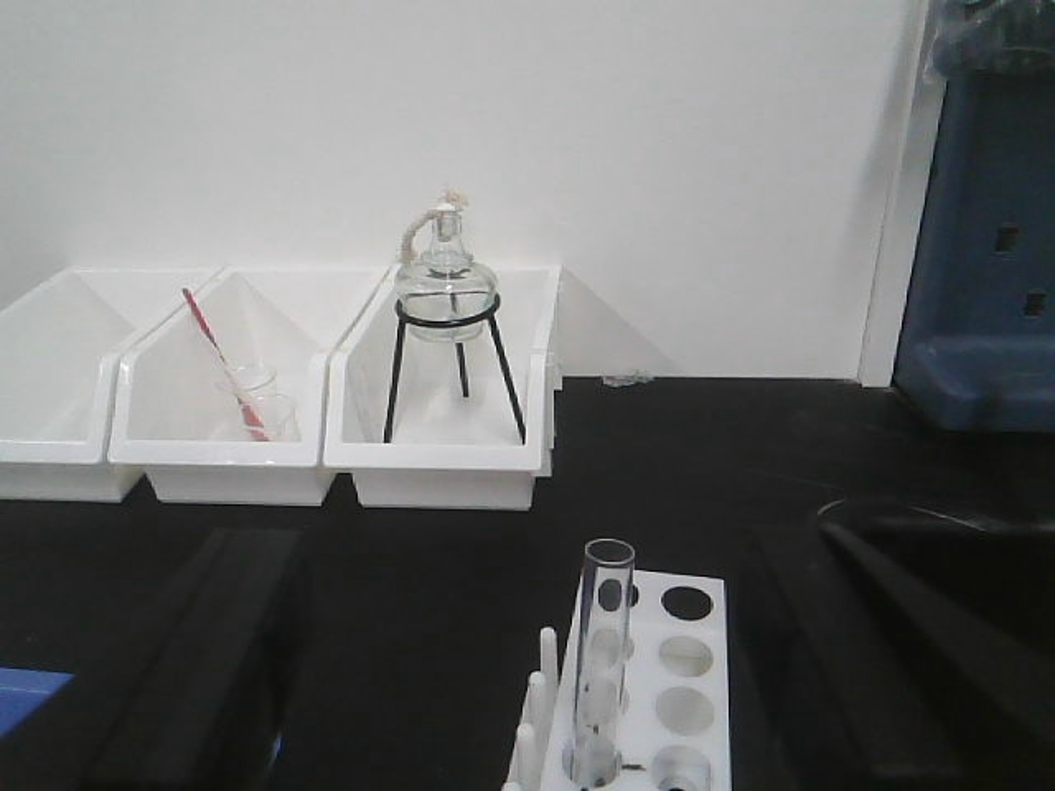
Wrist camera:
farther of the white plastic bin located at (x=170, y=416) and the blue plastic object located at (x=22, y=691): the white plastic bin
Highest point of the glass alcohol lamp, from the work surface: 7.8 inches
